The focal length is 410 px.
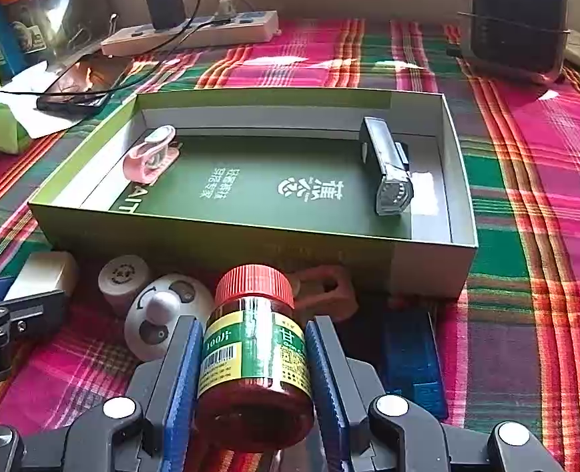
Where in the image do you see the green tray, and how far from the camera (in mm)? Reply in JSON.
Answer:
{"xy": [253, 239], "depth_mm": 182}

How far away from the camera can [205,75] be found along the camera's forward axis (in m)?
0.39

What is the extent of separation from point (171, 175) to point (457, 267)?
0.19 metres

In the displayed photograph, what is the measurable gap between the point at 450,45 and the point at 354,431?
1.553ft

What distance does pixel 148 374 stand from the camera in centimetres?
8.9

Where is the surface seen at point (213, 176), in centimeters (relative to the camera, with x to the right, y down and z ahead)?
(-5.0, -3.9, 26.6)

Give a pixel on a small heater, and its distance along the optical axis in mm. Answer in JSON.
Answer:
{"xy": [516, 11], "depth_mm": 314}

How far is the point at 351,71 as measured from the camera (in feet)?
1.26

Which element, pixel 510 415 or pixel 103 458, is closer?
pixel 103 458

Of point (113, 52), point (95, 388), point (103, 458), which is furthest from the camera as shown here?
point (113, 52)

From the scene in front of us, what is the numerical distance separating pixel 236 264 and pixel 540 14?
0.37 meters

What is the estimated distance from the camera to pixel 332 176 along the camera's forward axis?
0.26 meters

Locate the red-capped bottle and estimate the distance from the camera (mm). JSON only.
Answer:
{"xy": [256, 359], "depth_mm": 99}

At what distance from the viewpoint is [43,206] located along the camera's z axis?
0.666 feet

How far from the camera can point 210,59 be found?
44.5 centimetres

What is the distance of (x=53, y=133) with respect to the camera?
1.082 ft

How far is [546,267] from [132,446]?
0.21 meters

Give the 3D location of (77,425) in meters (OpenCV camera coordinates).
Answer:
(-0.041, 0.038, 0.068)

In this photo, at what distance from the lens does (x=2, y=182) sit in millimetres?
299

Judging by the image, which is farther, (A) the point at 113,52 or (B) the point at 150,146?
(A) the point at 113,52
